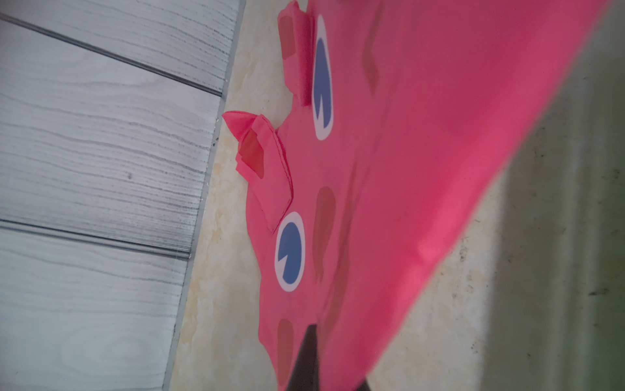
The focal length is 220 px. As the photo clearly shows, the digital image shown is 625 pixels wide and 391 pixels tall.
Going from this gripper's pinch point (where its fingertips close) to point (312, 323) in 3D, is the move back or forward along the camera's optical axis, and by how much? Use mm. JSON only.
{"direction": "forward", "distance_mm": 52}

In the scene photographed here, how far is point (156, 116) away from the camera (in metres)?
0.264

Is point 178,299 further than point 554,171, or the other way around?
point 178,299

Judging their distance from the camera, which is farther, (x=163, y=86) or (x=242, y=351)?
(x=163, y=86)

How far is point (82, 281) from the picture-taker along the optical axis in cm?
22.5

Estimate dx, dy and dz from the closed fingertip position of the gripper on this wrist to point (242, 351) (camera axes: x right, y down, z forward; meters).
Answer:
(-0.076, 0.085, 0.120)

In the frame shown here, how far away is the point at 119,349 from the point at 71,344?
0.139 ft

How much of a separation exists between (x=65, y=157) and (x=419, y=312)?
345mm

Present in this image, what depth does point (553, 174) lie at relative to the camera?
130mm

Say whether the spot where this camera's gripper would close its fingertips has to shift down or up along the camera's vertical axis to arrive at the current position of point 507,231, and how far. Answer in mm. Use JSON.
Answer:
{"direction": "up", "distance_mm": 35}

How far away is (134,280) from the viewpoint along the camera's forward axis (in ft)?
0.841

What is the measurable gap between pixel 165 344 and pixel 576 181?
41.6 cm

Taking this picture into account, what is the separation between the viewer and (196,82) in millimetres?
291

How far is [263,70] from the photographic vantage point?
0.866 ft

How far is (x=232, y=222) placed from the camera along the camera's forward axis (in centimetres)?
25.0

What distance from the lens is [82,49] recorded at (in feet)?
0.720

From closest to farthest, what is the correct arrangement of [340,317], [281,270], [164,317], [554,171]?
[340,317]
[554,171]
[281,270]
[164,317]

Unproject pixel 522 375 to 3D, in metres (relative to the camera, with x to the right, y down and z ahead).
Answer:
(0.115, 0.090, 0.123)

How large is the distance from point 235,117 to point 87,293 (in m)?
0.235

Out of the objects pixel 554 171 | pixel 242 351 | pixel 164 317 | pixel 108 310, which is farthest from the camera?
pixel 164 317

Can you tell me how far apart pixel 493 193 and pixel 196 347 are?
0.316 m

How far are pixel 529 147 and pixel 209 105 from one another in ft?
1.127

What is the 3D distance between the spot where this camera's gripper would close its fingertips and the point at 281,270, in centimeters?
9.6

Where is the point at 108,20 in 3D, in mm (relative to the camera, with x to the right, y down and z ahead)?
(-222, -183, 231)

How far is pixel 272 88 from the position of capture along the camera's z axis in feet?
0.825

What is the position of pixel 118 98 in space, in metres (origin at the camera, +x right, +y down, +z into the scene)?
(-0.221, -0.109, 0.240)
